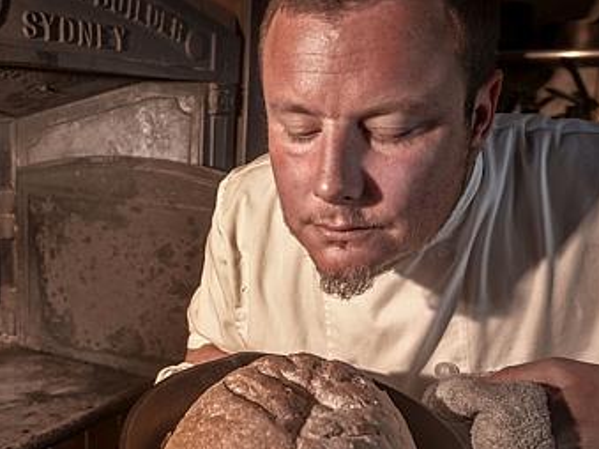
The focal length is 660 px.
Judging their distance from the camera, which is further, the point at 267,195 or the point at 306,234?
the point at 267,195

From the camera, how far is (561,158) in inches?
52.7

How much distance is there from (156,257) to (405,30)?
3.98 ft

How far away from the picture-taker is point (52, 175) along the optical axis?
205cm

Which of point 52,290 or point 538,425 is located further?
point 52,290

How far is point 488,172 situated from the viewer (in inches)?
51.2

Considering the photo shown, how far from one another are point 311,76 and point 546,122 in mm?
672

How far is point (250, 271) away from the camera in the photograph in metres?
1.41

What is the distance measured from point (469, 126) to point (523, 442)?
0.49 m

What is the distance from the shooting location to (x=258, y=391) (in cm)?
87

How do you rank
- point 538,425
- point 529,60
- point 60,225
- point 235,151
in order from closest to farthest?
point 538,425 → point 60,225 → point 235,151 → point 529,60

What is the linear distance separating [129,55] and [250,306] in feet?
2.99

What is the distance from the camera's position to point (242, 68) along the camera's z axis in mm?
2361

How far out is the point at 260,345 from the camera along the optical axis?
1.42 metres

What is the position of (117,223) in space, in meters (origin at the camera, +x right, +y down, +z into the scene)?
(-0.56, 0.00, 1.96)

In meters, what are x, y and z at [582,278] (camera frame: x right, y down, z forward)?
(0.49, 0.10, 1.27)

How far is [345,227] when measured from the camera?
0.99 metres

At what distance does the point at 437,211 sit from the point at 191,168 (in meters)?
0.97

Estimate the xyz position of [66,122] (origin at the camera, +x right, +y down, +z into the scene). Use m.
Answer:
(-0.80, -0.35, 2.19)

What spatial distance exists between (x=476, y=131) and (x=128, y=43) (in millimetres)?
1160

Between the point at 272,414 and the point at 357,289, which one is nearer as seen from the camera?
the point at 272,414

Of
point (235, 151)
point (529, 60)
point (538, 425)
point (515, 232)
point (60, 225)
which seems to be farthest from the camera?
point (529, 60)

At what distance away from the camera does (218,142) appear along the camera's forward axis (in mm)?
2284
